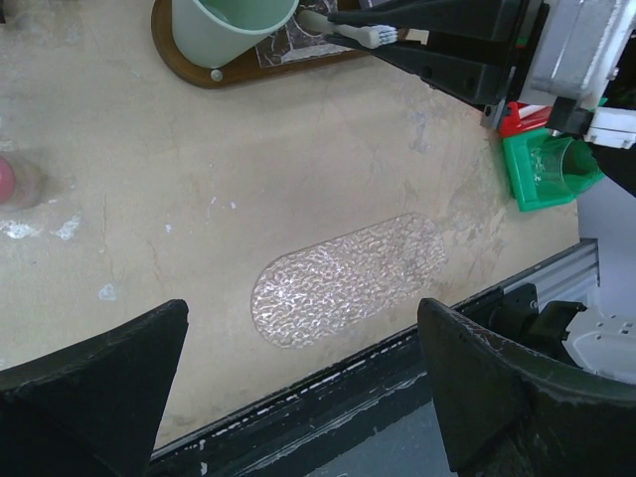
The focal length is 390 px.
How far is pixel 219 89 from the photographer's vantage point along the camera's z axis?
1.329 feet

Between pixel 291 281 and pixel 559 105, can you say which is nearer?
pixel 559 105

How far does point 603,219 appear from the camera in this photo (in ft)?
2.355

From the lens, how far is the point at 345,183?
48.6 centimetres

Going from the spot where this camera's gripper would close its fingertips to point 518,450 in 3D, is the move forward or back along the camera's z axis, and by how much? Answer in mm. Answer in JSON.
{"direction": "back", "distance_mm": 75}

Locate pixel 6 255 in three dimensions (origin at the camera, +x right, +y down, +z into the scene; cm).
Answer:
(-27.9, 1.2, 33.7)

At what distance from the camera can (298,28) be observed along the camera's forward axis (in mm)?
326

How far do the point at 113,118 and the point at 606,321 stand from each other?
23.31 inches

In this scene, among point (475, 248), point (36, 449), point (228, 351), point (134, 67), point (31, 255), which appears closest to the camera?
point (36, 449)

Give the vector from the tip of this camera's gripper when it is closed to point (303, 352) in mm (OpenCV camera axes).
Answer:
(-16, 113, 334)

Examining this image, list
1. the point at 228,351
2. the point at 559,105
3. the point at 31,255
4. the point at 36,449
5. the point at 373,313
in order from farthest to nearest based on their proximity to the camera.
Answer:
the point at 373,313 → the point at 228,351 → the point at 31,255 → the point at 559,105 → the point at 36,449

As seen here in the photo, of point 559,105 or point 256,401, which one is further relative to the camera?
point 256,401

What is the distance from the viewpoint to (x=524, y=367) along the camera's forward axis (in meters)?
0.080

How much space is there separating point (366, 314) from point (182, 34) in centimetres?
37.9

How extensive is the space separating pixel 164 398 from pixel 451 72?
0.222m

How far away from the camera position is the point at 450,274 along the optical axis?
22.98 inches

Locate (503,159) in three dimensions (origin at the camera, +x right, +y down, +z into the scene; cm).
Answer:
(28.7, -13.1, 61.1)

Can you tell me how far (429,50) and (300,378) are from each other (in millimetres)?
391

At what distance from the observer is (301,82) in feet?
1.463

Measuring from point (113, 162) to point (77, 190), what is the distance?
0.042 meters

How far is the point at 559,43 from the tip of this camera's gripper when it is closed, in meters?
0.158

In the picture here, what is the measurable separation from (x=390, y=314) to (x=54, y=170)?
42.2cm

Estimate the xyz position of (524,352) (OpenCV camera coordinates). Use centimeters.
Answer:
(4.8, 2.6, 9.1)

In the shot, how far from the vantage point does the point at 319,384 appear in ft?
1.618

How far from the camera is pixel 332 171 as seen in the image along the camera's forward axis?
47.6cm

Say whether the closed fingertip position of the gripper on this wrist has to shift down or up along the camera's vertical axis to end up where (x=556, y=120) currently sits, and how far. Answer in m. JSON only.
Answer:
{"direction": "up", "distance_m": 0.081}
